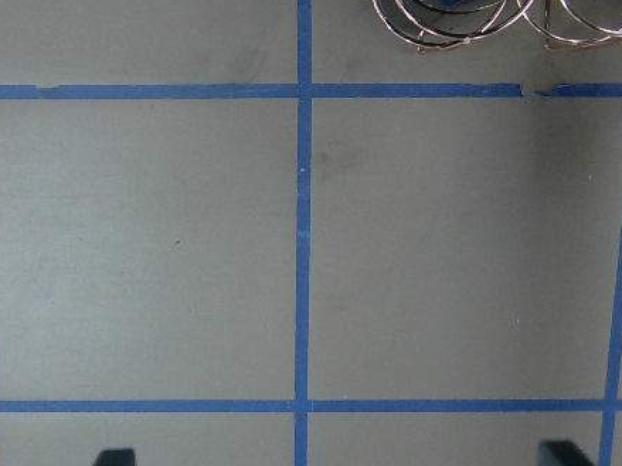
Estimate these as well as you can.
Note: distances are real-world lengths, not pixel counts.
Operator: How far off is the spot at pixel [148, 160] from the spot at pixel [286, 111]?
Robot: The distance is about 10.6 centimeters.
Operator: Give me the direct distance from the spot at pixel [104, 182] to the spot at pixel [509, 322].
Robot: Roughly 31.9 centimeters.
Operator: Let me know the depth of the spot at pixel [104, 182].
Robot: That's 47.0 centimeters.
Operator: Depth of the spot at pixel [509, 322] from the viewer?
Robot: Roughly 50.2 centimeters.
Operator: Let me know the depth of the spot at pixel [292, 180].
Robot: Roughly 47.4 centimeters from the viewpoint.
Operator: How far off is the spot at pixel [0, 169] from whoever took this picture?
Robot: About 46.6 centimeters.
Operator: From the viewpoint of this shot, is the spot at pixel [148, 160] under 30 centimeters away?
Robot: Nope.
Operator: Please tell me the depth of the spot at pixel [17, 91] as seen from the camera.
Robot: It's roughly 45.4 centimeters from the lens.
